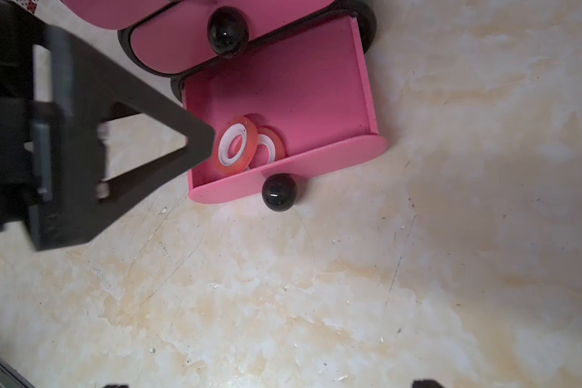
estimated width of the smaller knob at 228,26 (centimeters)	3.0
